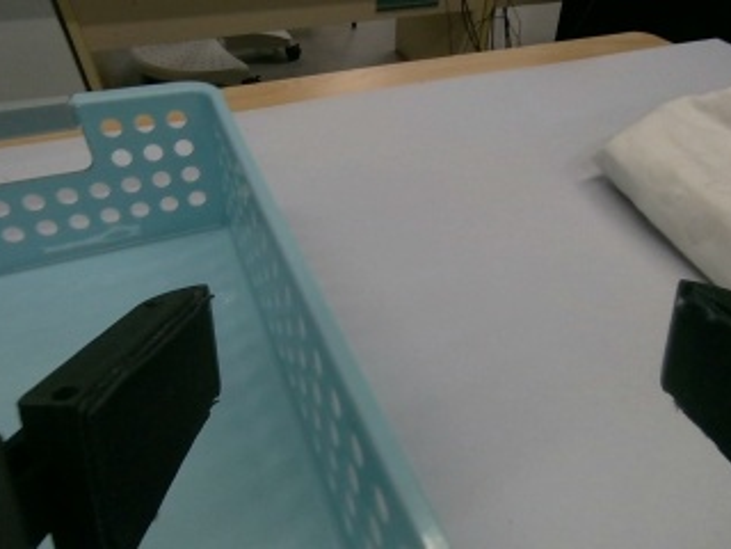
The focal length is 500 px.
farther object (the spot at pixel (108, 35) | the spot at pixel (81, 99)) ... spot at pixel (108, 35)
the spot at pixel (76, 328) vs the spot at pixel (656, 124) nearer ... spot at pixel (76, 328)
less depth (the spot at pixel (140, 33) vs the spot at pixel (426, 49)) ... spot at pixel (140, 33)
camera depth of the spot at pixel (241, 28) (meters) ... 1.33
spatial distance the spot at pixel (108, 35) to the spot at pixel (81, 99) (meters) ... 1.20
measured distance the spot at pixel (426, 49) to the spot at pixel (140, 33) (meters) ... 1.00
